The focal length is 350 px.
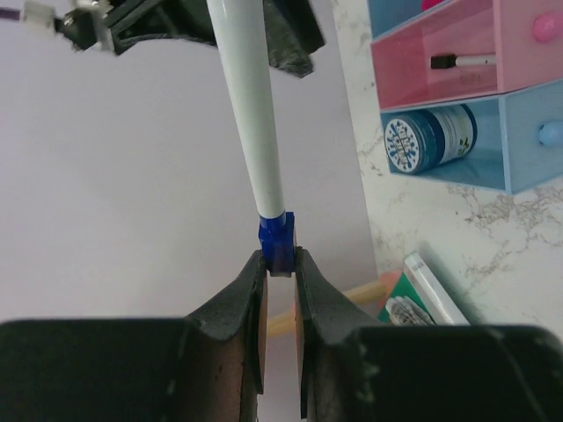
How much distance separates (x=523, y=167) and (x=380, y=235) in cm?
37.5

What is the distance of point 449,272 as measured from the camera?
1.515ft

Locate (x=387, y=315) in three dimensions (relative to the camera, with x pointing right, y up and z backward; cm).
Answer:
(16.7, -17.1, -57.0)

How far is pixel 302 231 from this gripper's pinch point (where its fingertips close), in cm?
46.9

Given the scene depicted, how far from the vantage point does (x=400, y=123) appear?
0.355m

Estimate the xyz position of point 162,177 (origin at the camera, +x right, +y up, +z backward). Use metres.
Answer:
(-0.194, 0.055, -0.539)

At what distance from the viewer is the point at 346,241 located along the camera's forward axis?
644 millimetres

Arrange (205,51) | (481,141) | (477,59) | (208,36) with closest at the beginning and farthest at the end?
(208,36) → (477,59) → (481,141) → (205,51)

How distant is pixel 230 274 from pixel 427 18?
18.06 inches

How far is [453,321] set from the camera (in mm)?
419

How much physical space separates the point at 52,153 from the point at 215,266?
0.966ft

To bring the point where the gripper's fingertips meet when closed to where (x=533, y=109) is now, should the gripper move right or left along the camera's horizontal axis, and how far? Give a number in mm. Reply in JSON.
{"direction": "right", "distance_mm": 179}

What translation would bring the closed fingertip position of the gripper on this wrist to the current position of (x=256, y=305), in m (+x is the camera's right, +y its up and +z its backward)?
(-0.006, -0.006, 0.060)

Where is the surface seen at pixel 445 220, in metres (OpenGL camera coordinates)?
(0.205, -0.010, -0.442)

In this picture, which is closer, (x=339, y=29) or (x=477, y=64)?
(x=477, y=64)

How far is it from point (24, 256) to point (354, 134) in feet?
1.829

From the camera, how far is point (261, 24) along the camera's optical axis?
2.59 inches

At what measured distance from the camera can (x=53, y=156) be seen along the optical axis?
0.494m

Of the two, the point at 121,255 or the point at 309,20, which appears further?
the point at 121,255

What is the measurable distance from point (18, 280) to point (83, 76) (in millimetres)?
314

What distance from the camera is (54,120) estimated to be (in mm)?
489

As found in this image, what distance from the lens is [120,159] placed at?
0.519m

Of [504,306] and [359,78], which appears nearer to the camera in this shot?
[504,306]

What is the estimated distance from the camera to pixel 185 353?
0.038 m

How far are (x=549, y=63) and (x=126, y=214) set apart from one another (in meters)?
0.534

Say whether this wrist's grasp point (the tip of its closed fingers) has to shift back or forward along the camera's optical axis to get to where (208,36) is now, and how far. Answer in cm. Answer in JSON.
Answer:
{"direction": "forward", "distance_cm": 6.0}

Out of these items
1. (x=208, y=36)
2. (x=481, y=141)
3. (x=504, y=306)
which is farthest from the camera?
(x=504, y=306)
